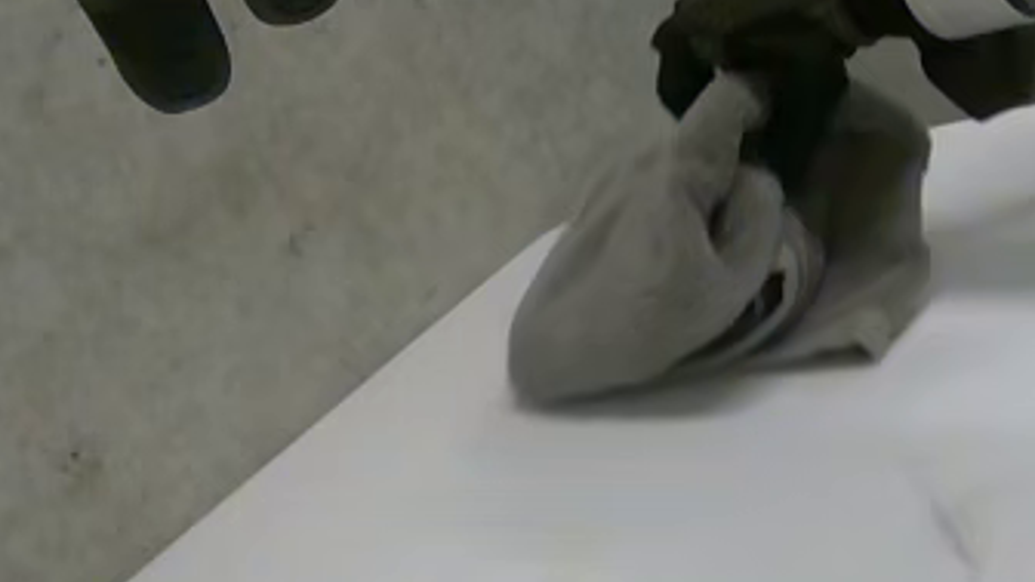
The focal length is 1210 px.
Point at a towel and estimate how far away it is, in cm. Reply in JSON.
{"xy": [691, 266], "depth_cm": 54.2}
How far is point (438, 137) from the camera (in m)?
0.921
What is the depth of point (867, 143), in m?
0.572
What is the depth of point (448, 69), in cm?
93.3
